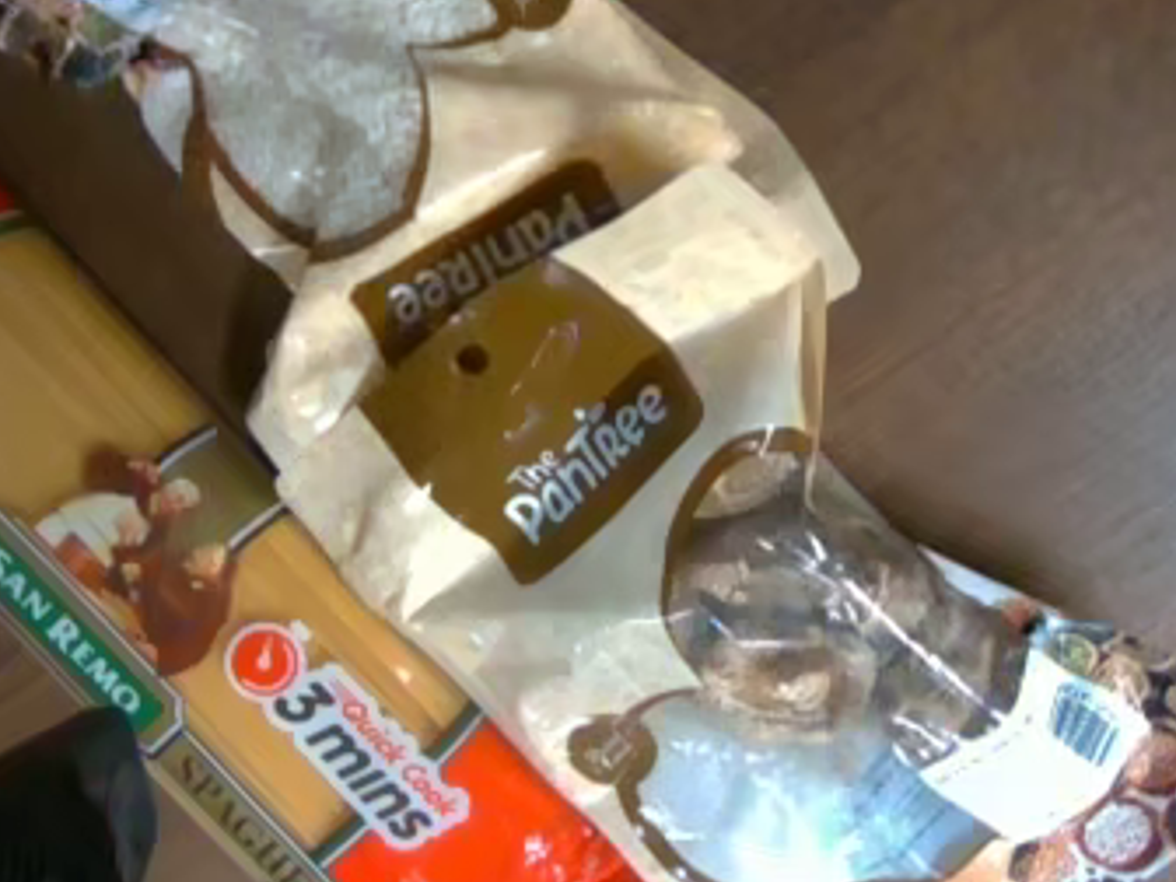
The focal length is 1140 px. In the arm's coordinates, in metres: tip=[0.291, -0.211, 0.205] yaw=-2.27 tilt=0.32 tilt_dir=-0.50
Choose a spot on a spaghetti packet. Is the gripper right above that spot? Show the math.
Spaghetti packet: pixel (61, 530)
Spot straight below the gripper: (763, 421)
Error right in the image ≈ -0.181 m
Error up in the image ≈ -0.033 m
Image right, in the arm's axes = (cos(yaw), sin(yaw)) = (cos(-2.27), sin(-2.27)) = (-0.644, -0.765)
Image up, in the arm's axes = (-sin(yaw), cos(yaw)) = (0.765, -0.644)
Move = error right · image right + error up · image up = -0.181 · (-0.644, -0.765) + (-0.033) · (0.765, -0.644) = (0.091, 0.160) m
Goal = tip + move = (0.291, -0.211) + (0.091, 0.160) = (0.382, -0.051) m
Distance to move = √(0.091² + 0.160²) = 0.184 m
Lined up (within 0.02 m)? 0.184 ≥ 0.02, so no
